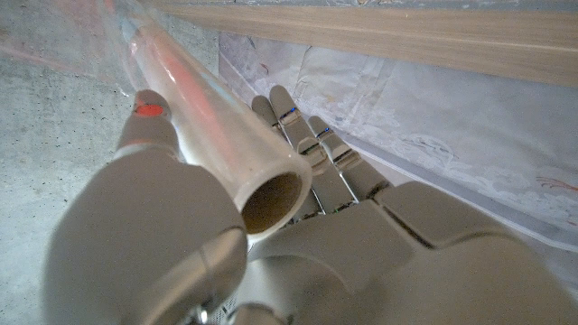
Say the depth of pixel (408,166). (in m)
That's 0.450 m.
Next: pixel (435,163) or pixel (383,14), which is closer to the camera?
The closer one is pixel (383,14).
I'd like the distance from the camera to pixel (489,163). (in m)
0.373 m or so.
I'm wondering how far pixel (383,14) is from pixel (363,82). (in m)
Around 0.256 m.
